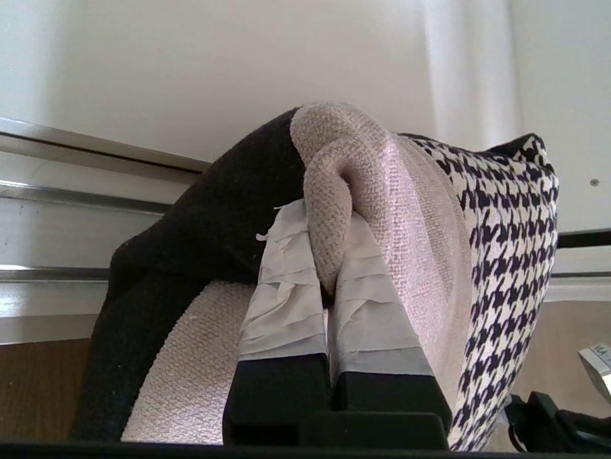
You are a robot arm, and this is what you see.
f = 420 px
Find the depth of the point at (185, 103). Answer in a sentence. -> Seen from the camera, the point at (185, 103) lies at a depth of 0.331 m.
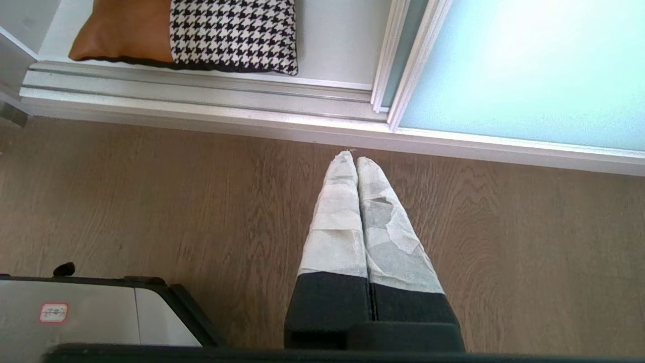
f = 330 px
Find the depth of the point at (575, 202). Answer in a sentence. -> Seen from the camera, the point at (575, 202) lies at a depth of 0.722 m.
